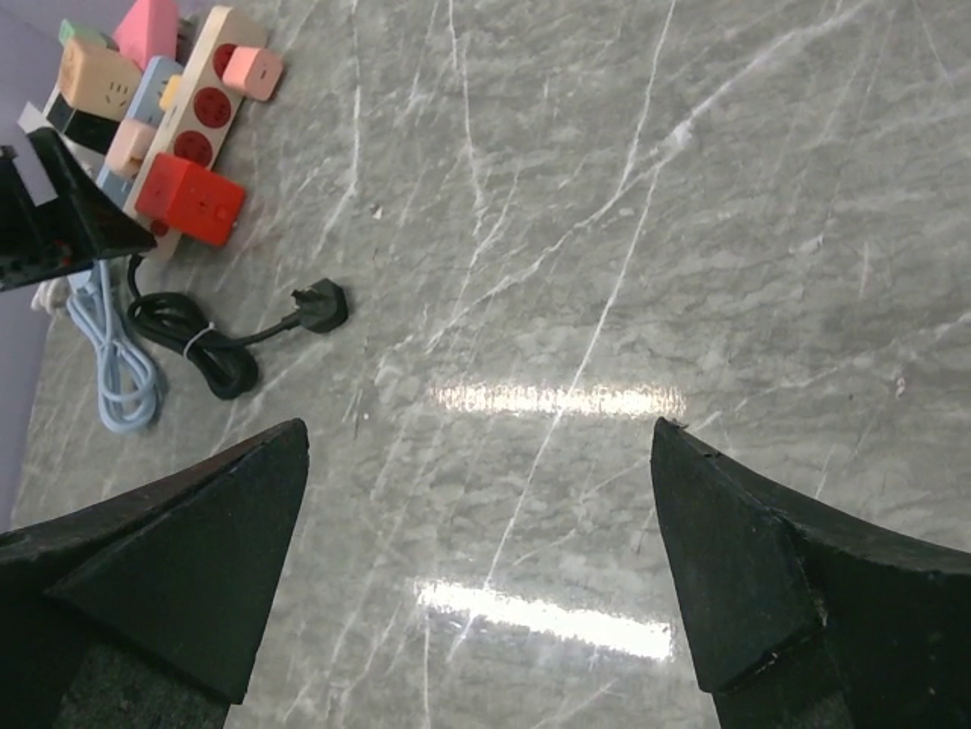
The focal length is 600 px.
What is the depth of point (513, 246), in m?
0.401
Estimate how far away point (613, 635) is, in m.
0.325
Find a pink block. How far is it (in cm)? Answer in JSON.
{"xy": [146, 34], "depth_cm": 61.9}
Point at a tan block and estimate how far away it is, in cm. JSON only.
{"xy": [99, 79], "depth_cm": 58.8}
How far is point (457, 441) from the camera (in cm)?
39.6
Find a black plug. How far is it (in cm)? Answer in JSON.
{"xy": [322, 312], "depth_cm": 45.4}
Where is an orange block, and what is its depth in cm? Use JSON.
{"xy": [184, 196], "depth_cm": 51.3}
